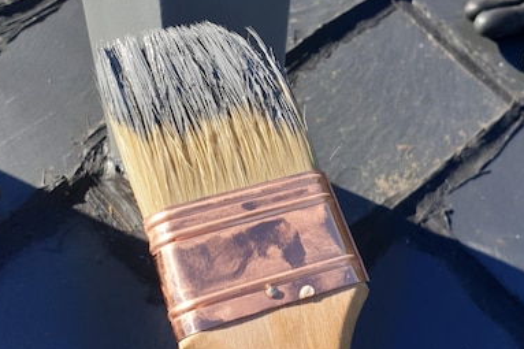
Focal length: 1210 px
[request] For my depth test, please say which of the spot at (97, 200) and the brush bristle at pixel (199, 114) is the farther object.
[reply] The spot at (97, 200), it's more distant.
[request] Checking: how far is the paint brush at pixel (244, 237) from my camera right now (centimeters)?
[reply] It's about 38.9 centimeters away.
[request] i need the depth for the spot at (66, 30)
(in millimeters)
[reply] 564 millimeters.
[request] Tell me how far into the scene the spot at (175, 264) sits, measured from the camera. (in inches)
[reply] It's 15.0 inches away.
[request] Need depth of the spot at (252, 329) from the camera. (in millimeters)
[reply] About 379 millimeters from the camera.
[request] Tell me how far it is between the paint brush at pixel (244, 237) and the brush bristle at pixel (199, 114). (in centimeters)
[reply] I'd say 4.9 centimeters.
